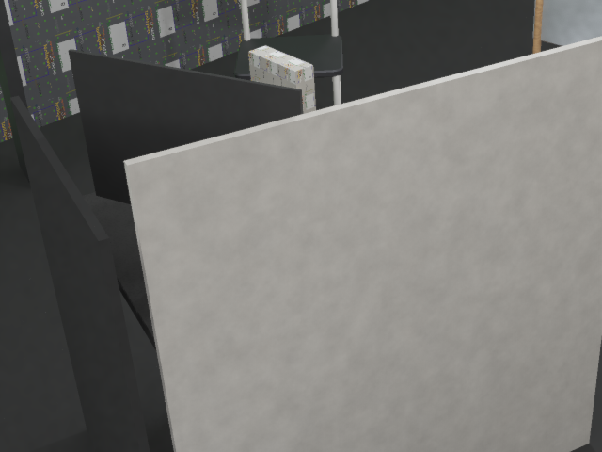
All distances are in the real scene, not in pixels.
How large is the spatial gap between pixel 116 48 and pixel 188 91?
3.057m

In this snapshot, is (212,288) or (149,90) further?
(149,90)

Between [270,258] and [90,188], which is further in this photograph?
[90,188]

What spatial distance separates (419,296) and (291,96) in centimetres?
57.9

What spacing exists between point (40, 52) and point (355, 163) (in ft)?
10.059

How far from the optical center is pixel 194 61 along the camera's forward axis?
17.248 ft

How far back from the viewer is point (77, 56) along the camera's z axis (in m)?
2.084

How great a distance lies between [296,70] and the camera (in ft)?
7.814

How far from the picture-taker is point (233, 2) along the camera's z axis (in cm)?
530.9

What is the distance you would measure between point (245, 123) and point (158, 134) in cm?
23.4

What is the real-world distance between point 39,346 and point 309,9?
10.248 ft

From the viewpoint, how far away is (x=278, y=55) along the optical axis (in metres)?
2.475

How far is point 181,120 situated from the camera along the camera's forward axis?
2018 mm

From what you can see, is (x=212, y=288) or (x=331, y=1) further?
(x=331, y=1)

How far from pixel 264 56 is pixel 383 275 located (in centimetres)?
70.6

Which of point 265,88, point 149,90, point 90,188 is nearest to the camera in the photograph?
point 265,88

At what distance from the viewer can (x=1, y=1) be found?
12.426 ft

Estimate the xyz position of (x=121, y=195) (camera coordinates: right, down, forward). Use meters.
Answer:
(-0.405, -0.069, 2.225)

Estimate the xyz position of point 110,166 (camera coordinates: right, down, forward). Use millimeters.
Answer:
(-425, -133, 2197)

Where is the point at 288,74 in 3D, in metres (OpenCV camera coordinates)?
(-0.031, -0.368, 2.404)

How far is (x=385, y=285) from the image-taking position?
2.099 meters

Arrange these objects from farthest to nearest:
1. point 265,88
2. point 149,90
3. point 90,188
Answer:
point 90,188 → point 149,90 → point 265,88

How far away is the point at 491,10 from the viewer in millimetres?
5755
